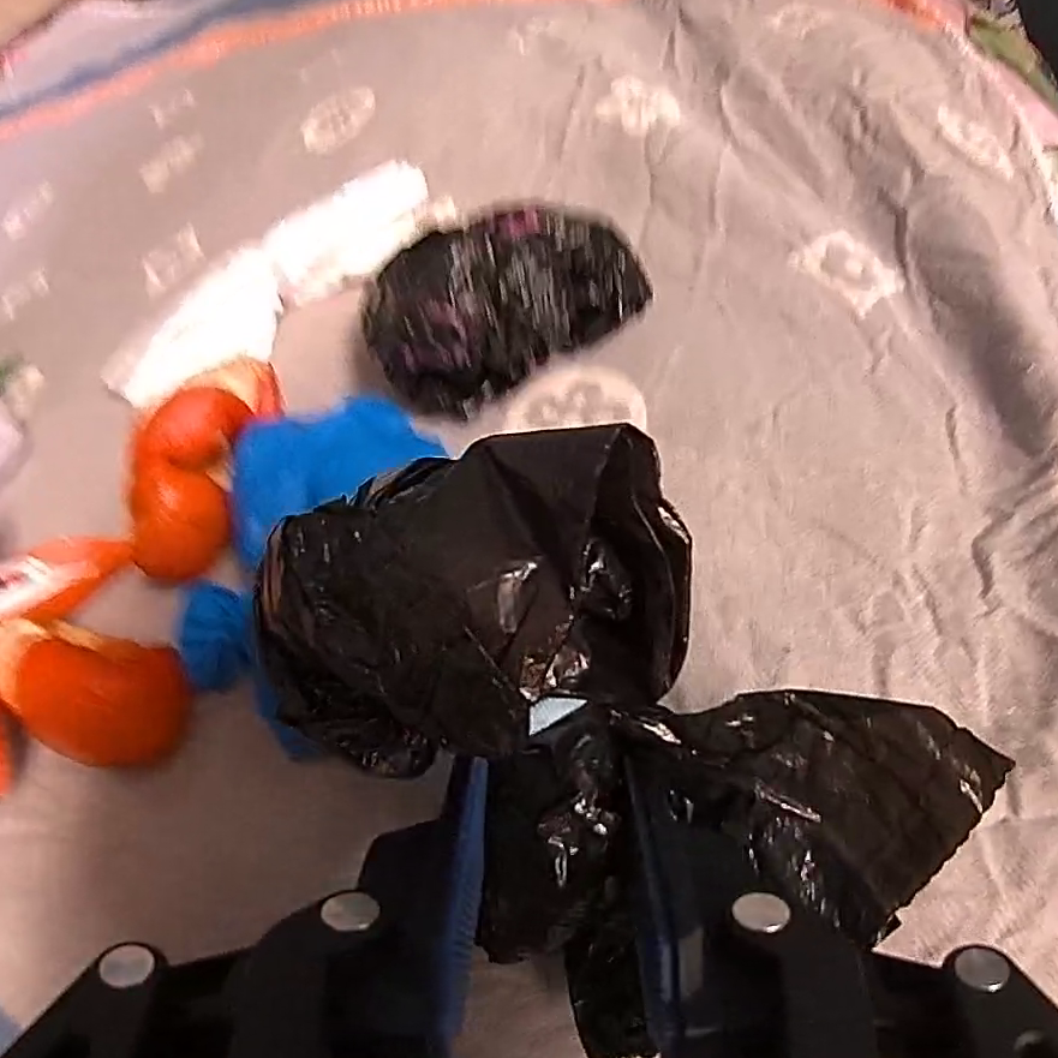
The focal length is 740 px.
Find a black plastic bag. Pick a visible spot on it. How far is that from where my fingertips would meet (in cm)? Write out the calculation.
Where the fingertips would meet: at (563, 787), depth ≈ 12.9 cm
Black plastic bag: at (478, 596), depth ≈ 11.9 cm
Forward = object depth - fingertip depth = 11.9 - 12.9 = -1.0 cm
Right of the fingertips ≈ -1.4 cm
Down from the fingertips ≈ -3.4 cm
Total distance = √(forward² + right² + down²) = √((-1.0)² + (-1.4)² + (-3.4)²) = 3.8 cm
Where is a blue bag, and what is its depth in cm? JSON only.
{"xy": [322, 466], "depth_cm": 19.2}
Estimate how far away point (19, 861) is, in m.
0.165
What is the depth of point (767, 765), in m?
0.112
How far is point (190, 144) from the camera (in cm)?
37.0
